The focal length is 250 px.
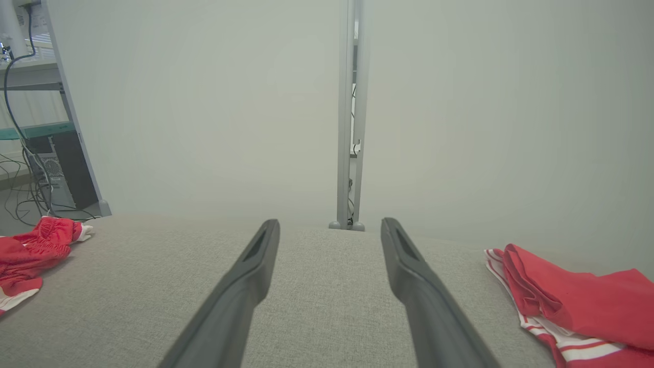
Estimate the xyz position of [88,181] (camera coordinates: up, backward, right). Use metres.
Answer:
(0.150, -1.622, -1.562)

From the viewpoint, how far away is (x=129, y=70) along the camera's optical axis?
2.564 ft

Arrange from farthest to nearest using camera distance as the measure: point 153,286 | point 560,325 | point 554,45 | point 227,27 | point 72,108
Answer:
point 72,108 → point 227,27 → point 554,45 → point 153,286 → point 560,325

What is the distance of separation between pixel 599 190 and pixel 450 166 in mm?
377

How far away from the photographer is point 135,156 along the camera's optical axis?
89.7 cm

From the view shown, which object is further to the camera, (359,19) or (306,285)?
(359,19)

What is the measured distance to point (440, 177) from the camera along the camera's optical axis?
0.70 meters

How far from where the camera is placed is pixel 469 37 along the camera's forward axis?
0.57 metres

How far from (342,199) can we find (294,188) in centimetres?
15.7

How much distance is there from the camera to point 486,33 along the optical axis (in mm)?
564

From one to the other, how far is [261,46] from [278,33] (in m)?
0.06

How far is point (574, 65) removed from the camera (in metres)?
0.54

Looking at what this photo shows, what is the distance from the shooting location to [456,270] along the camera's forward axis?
1.195 ft

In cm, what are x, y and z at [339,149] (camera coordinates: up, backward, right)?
(15.9, -73.6, 4.0)

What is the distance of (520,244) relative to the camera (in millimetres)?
718

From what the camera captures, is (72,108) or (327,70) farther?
(72,108)

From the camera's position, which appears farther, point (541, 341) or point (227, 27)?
point (227, 27)

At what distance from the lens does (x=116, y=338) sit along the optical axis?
0.807ft

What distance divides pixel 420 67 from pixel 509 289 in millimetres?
541

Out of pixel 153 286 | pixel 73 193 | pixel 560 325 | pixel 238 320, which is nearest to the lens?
pixel 238 320

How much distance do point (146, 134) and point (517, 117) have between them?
43.78 inches

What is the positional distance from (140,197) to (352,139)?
0.84 metres

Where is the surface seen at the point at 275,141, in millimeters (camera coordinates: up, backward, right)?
(189, -768, -154)
